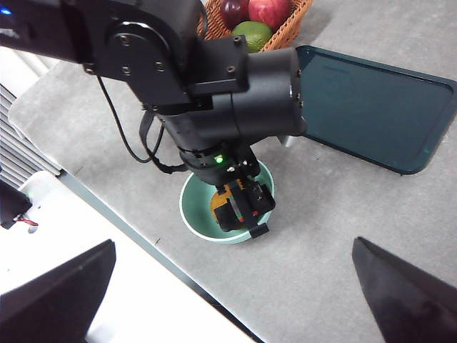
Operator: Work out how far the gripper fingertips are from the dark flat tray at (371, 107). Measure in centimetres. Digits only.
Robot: 40.7
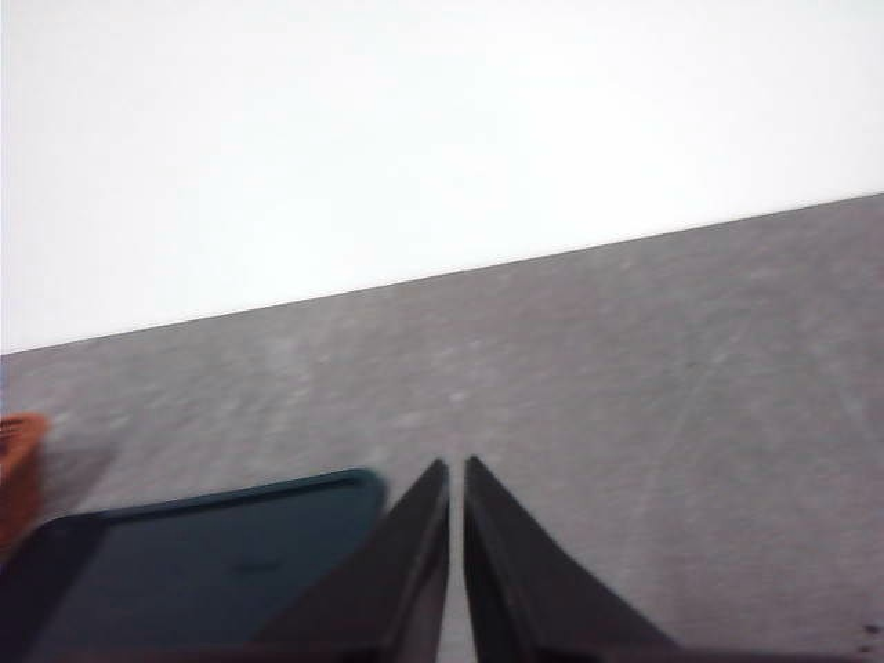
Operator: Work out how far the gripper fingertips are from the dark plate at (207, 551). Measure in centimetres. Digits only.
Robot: 34.6
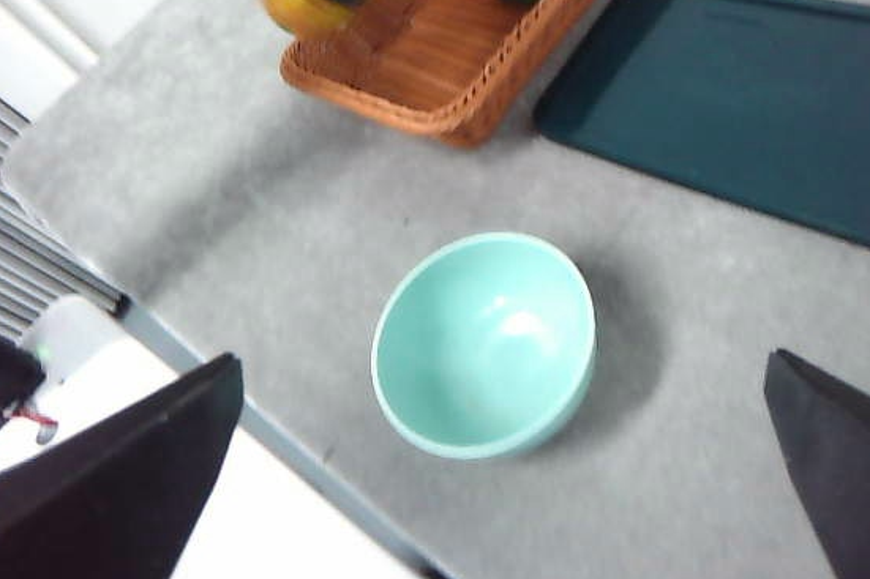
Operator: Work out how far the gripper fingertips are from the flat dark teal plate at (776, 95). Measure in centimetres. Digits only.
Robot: 37.1
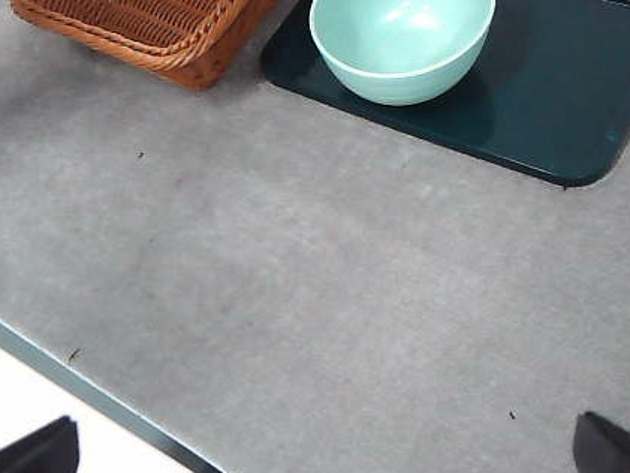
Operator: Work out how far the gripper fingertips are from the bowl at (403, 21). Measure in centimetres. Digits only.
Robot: 43.1
